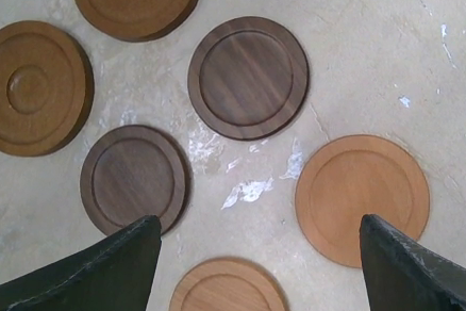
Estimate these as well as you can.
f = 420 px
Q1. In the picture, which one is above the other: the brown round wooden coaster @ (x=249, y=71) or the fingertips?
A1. The brown round wooden coaster @ (x=249, y=71).

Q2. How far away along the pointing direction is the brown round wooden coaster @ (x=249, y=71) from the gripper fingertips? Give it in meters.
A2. 0.164 m.

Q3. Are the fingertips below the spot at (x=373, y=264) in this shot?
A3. No.

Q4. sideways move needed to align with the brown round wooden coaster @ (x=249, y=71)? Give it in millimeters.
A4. 14 mm to the left.

